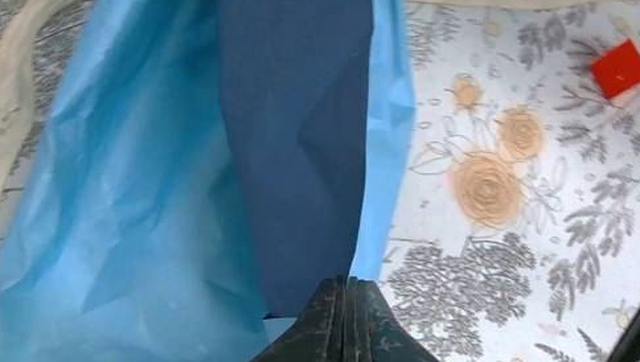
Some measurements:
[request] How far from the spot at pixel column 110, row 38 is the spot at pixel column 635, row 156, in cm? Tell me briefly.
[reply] About 29.0 cm, straight-line.
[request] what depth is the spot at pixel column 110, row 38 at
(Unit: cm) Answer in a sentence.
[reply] It's roughly 21.0 cm from the lens.
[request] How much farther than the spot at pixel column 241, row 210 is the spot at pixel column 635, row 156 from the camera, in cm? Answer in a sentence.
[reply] It's 8.6 cm farther away.
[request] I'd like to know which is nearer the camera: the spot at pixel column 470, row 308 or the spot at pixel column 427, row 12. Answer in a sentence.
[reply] That would be the spot at pixel column 470, row 308.
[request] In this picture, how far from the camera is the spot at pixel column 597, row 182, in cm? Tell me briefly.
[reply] Roughly 31.4 cm from the viewpoint.
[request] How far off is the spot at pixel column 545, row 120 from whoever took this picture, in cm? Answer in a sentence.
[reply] It's about 31.6 cm away.
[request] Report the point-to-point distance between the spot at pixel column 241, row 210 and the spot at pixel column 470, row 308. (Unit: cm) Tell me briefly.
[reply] approx 12.0 cm
